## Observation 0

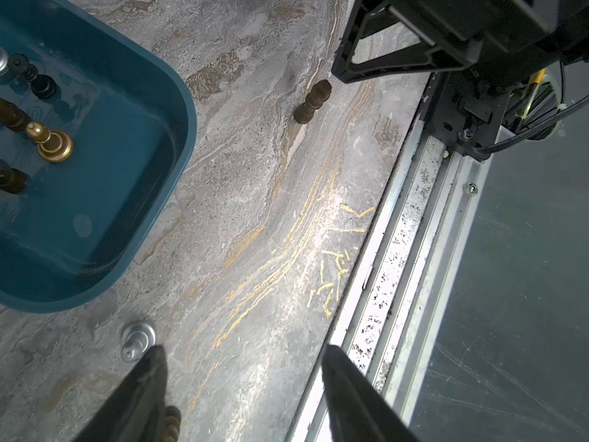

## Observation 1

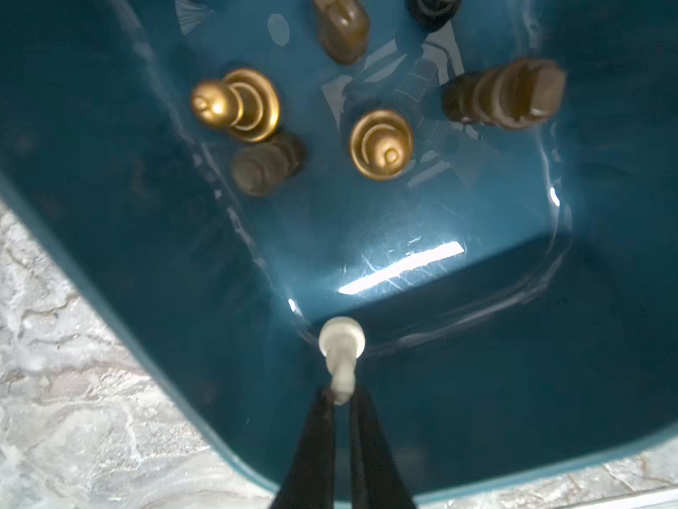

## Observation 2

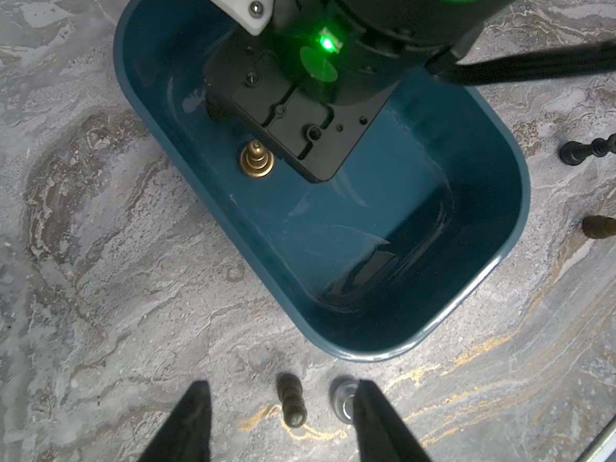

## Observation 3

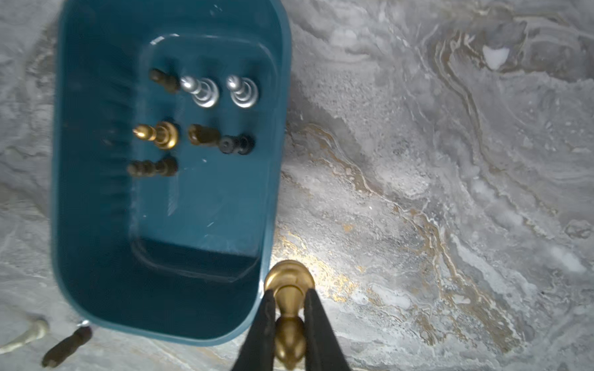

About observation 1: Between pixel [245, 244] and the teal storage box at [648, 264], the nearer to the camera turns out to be the teal storage box at [648, 264].
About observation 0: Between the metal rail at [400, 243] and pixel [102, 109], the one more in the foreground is pixel [102, 109].
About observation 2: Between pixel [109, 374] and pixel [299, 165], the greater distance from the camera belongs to pixel [109, 374].
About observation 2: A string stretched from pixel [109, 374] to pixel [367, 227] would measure 19.8 cm.
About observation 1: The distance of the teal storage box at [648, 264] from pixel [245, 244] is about 15.2 cm.
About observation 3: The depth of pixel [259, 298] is 15.9 cm.
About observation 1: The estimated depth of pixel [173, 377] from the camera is 8.7 cm.
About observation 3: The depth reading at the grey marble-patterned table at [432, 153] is 20.4 cm.
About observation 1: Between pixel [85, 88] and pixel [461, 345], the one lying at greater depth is pixel [461, 345].
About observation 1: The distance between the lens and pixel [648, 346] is 8.9 cm.
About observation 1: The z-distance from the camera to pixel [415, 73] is 10.3 cm.
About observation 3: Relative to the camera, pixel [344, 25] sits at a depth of 19.6 cm.
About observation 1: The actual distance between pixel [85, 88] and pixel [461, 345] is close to 17.0 cm.
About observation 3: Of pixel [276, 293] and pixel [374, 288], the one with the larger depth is pixel [374, 288].
